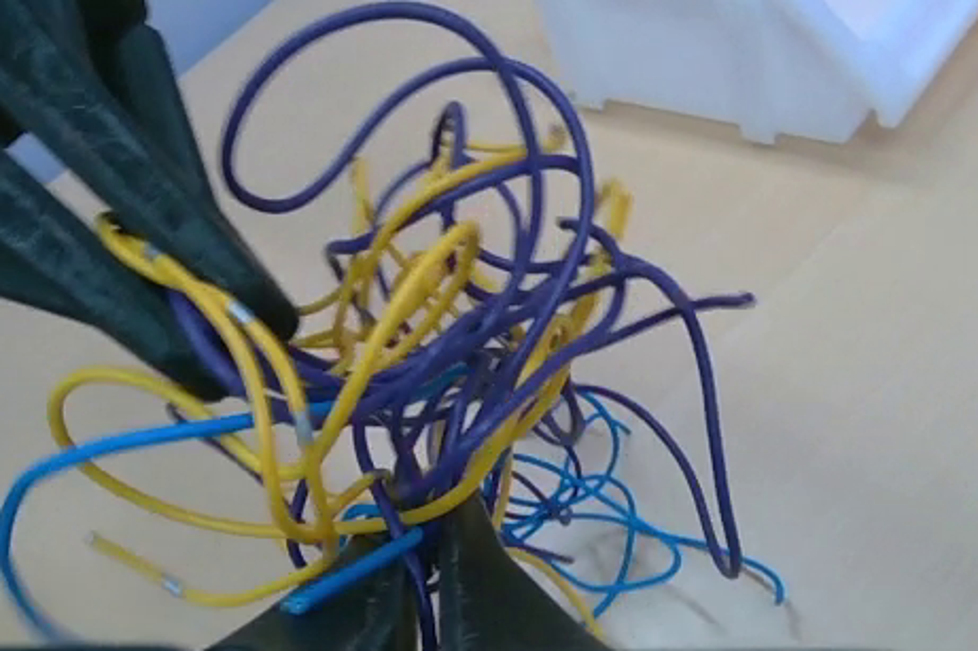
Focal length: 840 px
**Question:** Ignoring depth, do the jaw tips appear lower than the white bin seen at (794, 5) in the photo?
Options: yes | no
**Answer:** yes

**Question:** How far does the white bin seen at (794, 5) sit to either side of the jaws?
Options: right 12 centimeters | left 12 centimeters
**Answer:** right 12 centimeters

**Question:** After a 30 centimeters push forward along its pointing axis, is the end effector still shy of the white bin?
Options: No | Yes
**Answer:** No

